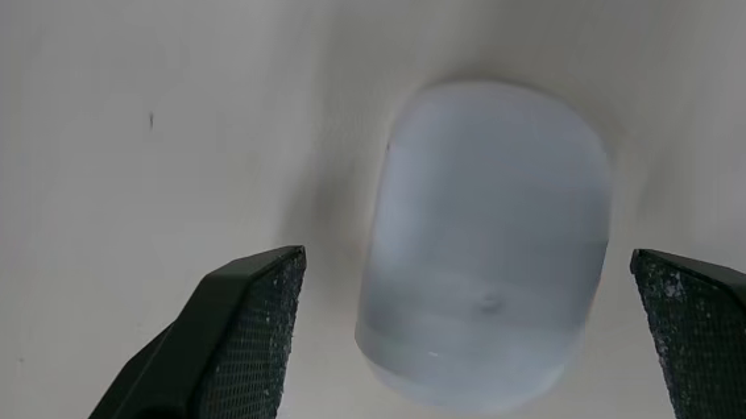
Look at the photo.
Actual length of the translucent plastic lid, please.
Tip to tip, the translucent plastic lid measures about 2.3 in.
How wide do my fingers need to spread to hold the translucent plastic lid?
The width across the translucent plastic lid works out to 1.7 in.
